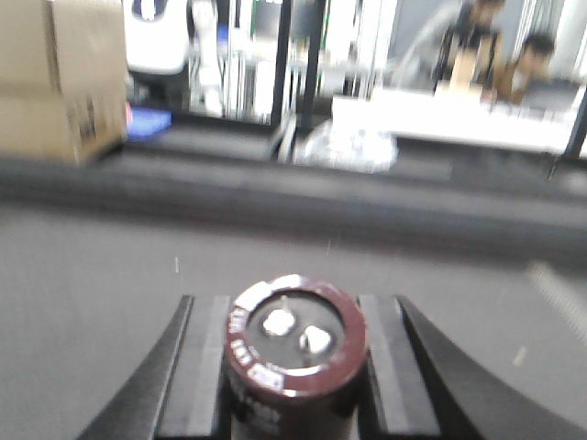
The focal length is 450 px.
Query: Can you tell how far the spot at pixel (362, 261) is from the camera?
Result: 61.7 cm
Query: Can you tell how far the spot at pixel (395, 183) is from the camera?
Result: 87.8 cm
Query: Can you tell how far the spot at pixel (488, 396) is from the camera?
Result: 7.5 cm
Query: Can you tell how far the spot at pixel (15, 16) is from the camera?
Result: 59.5 cm
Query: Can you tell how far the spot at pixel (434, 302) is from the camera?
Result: 54.0 cm
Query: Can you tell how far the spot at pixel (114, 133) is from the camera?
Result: 88.5 cm
